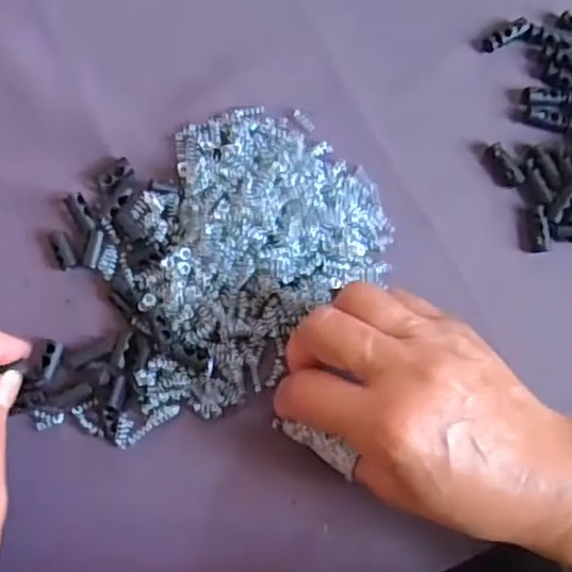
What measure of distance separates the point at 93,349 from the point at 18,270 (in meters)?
0.052

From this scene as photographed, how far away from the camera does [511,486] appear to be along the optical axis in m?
0.265

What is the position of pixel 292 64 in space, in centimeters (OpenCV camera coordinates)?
(0.3, -11.2, 35.0)

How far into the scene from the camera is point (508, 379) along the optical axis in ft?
0.940

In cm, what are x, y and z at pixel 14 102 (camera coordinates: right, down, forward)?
(-13.2, -8.9, 32.9)

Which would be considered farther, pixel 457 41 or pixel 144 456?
pixel 457 41

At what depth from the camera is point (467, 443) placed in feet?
0.855

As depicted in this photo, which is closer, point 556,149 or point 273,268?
point 273,268

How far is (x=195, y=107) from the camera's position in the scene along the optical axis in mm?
339

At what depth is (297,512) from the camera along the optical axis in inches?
12.72

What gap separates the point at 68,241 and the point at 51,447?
0.098 meters

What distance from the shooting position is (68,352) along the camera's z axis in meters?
0.314

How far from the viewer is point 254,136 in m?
0.335

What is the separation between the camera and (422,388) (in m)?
0.260

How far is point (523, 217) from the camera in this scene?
1.180 ft

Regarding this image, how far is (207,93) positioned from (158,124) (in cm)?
2.9

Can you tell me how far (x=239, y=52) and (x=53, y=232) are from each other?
12.9 cm

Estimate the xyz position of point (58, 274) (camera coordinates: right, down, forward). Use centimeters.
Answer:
(-10.9, -0.6, 32.0)

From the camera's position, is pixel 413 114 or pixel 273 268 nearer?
pixel 273 268

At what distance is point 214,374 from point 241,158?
105mm

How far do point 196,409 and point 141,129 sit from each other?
0.459ft
